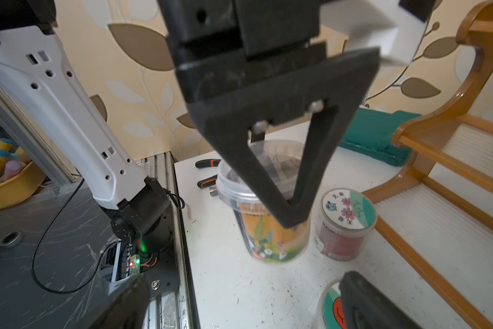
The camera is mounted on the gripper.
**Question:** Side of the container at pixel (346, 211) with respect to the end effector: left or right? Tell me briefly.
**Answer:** Right, I think.

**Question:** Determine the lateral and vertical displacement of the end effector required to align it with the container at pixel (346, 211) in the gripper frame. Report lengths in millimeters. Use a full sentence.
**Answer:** Move the gripper 165 millimetres to the right and 100 millimetres down.

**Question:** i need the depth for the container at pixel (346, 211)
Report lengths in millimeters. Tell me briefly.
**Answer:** Its depth is about 311 millimetres.

